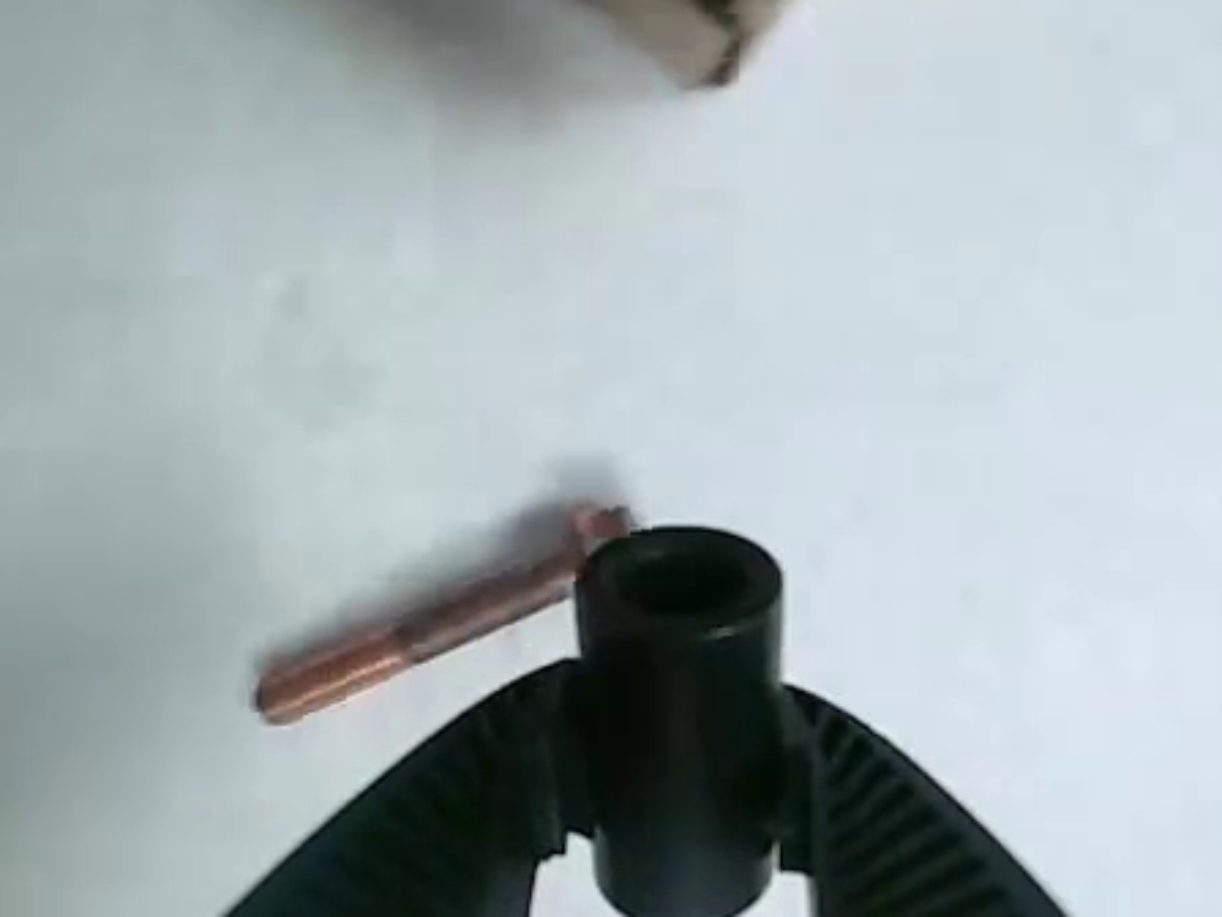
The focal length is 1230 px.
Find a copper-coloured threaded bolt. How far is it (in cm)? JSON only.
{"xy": [304, 686], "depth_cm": 21.5}
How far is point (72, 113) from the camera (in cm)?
19.1
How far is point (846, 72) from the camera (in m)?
0.196
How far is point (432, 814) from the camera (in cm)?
11.0
